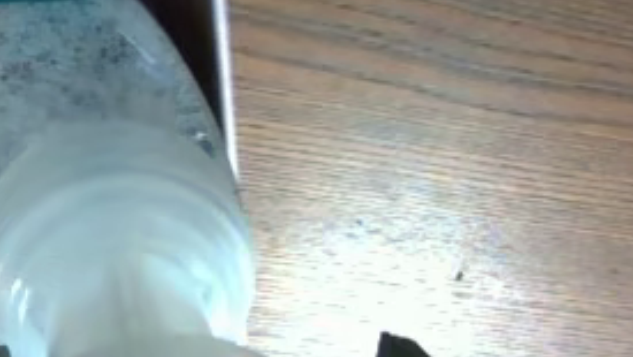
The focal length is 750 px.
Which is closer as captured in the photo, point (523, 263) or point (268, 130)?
point (268, 130)

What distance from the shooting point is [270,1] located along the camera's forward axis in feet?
0.73

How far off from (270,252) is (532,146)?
95 mm

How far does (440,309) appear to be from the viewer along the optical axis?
292 millimetres

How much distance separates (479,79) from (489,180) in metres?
0.04

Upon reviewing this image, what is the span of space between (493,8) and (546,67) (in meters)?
0.03

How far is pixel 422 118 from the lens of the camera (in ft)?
0.83

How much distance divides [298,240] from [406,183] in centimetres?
4.1

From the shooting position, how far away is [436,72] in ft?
0.81

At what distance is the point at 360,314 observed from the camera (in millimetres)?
284

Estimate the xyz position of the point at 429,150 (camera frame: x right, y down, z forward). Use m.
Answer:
(0.036, -0.010, 0.260)

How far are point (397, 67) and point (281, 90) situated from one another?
37 mm

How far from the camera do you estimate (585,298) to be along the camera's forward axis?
0.31m

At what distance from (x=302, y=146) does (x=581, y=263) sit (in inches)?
4.63

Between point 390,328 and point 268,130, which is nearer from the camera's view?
point 268,130

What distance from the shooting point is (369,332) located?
11.39 inches

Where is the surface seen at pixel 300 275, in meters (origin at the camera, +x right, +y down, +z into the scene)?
(-0.007, 0.034, 0.270)

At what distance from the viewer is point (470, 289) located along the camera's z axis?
0.955 ft

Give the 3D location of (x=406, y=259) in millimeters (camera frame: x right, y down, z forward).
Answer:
(30, 28, 278)

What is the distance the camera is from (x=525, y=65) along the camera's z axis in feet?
0.83
